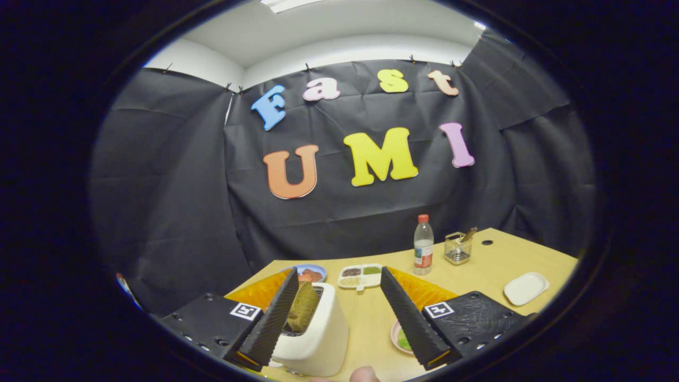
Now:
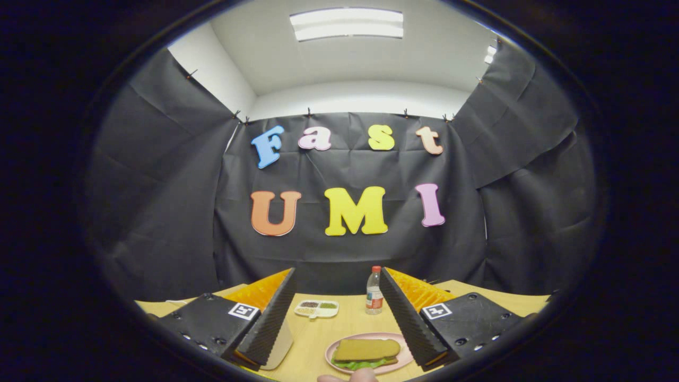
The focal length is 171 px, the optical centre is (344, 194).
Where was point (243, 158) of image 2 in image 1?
[246, 125]
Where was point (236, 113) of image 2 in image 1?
[228, 86]
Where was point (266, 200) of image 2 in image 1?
[280, 161]
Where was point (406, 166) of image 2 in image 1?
[425, 106]
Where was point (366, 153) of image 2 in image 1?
[380, 96]
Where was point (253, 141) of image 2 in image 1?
[253, 106]
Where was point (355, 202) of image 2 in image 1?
[379, 146]
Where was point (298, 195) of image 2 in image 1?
[315, 148]
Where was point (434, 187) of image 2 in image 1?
[458, 126]
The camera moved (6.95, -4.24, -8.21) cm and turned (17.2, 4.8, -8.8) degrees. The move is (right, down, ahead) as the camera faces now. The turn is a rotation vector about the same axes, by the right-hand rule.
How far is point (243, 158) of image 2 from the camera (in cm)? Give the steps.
In image 1: (246, 125)
Lens distortion: too large to triangulate
Depth ≈ 103.4 cm
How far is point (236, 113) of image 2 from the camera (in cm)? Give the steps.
In image 1: (228, 86)
Lens distortion: too large to triangulate
Depth ≈ 108.1 cm
